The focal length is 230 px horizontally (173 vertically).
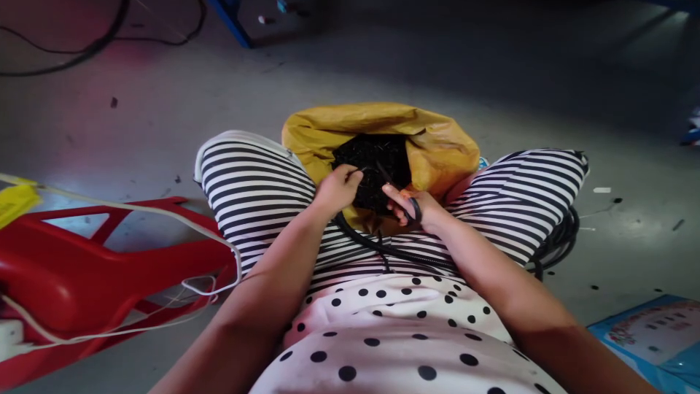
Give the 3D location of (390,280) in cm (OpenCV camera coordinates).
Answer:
(5.0, 13.8, 27.1)

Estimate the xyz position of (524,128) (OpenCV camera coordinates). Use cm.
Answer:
(65.1, -33.7, 84.0)

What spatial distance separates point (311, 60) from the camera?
864mm

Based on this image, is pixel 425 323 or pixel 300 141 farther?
pixel 300 141

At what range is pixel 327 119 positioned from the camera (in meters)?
0.593

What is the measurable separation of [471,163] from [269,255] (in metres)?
0.515

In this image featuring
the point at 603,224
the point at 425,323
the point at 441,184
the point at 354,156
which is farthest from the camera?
the point at 603,224

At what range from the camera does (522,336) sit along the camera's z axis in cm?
23.3

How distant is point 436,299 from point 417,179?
1.442 feet

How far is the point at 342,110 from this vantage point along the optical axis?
22.82 inches

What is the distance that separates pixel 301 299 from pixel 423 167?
1.635ft

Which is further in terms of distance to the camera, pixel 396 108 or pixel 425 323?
pixel 396 108

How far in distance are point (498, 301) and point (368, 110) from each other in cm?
55.5

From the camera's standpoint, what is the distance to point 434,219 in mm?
350

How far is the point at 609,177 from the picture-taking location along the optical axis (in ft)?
2.750

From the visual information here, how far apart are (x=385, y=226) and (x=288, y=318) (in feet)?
1.293

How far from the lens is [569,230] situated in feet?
2.585

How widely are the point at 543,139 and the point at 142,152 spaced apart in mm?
1427

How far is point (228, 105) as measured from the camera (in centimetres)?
88.8

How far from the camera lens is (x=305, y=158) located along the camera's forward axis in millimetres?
590

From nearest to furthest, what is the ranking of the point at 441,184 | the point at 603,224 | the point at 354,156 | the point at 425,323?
the point at 425,323 → the point at 441,184 → the point at 354,156 → the point at 603,224

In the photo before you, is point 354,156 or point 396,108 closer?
point 396,108

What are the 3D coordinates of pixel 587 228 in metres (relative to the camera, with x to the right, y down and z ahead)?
(0.958, 0.162, 0.814)
